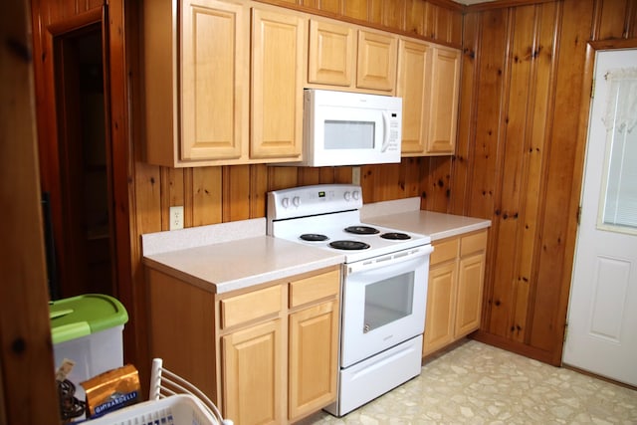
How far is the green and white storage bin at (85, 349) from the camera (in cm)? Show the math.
Opposite edges: (78, 295), (78, 393)
True size ≈ 26.5 cm
Apparent size = 393 - 295 = 98 px
Focal length ≈ 520 px
Distance = focal length · true size / apparent size = 520 · 26.5 / 98 = 140.6 cm
